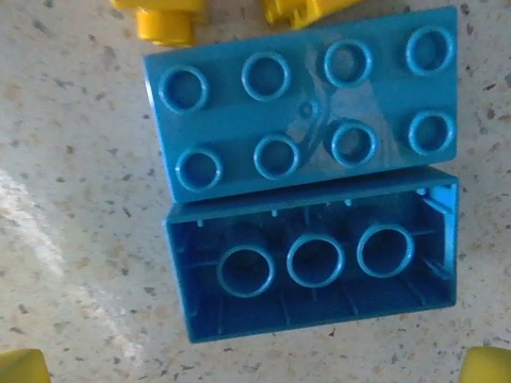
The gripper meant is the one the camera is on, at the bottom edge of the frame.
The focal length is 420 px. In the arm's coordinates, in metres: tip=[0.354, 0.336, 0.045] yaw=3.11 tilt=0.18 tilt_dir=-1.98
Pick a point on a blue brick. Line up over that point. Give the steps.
Blue brick: pixel (322, 103)
Spot straight below the gripper: (250, 351)
Error right in the image ≈ 0.015 m
Error up in the image ≈ 0.057 m
Image right, in the arm's axes = (cos(yaw), sin(yaw)) = (cos(3.11), sin(3.11)) = (-1.000, 0.032)
Image up, in the arm's axes = (-sin(yaw), cos(yaw)) = (-0.032, -1.000)
Move = error right * image right + error up * image up = 0.015 * (-1.000, 0.032) + 0.057 * (-0.032, -1.000) = (-0.017, -0.057) m
Target = tip + move = (0.354, 0.336) + (-0.017, -0.057) = (0.337, 0.279) m
Distance to move = sqrt((-0.017)^2 + (-0.057)^2) = 0.059 m
Lined up before the move (within 0.02 m)? 0.059 >= 0.02, so no
